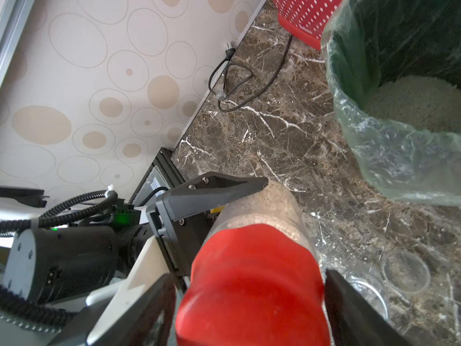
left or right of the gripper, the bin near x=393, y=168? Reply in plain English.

Right for the bin near x=393, y=168.

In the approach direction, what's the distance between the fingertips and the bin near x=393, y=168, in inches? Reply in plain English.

3.7 inches from the fingertips.

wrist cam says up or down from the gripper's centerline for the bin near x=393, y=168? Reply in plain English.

Move up in the image.

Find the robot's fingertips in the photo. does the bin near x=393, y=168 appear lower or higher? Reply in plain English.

The bin near x=393, y=168 is higher in the photo.

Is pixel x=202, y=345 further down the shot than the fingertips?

Yes.

